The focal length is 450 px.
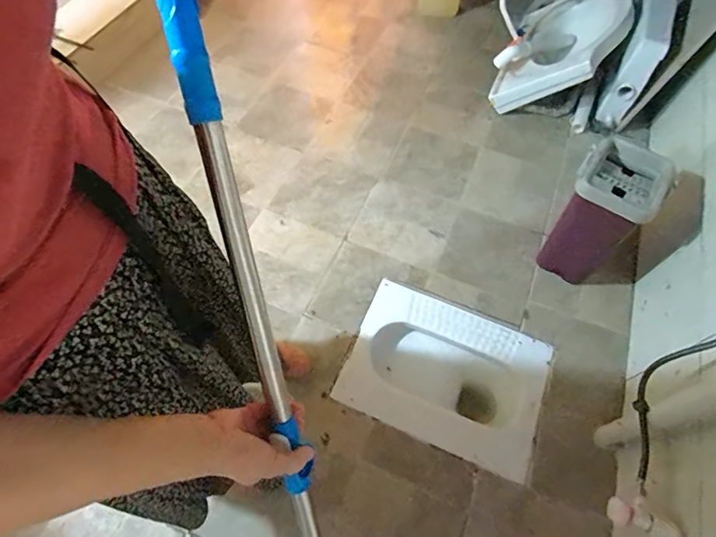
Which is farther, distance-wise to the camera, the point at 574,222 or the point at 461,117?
the point at 461,117

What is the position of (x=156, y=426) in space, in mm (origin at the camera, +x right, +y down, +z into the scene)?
(-184, 143, 411)

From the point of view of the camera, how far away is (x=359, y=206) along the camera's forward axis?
1.496 meters

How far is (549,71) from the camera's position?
147.3 centimetres

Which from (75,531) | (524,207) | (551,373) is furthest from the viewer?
(524,207)

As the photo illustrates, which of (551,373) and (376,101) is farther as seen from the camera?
(376,101)

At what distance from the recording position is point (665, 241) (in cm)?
122.0

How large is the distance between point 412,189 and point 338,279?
49.7cm

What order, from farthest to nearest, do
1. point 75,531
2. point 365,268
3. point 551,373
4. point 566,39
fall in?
point 566,39 > point 365,268 > point 551,373 > point 75,531

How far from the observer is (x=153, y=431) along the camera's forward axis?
1.334 ft

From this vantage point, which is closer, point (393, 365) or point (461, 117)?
point (393, 365)

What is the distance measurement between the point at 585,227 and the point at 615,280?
0.190 m

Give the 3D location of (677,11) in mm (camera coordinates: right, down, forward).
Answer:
(1031, -830, 1458)

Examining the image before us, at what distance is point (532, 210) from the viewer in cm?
149.4

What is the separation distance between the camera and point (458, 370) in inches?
50.48

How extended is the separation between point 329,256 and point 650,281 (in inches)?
34.85

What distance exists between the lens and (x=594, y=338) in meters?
1.283

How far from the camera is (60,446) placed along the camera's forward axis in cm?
33.7

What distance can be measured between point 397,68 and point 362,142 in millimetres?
439

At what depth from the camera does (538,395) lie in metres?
1.199

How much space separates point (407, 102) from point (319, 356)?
1.055 metres

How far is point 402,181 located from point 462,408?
2.679 ft

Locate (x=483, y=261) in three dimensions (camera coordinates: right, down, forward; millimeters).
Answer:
(390, -21, 1402)
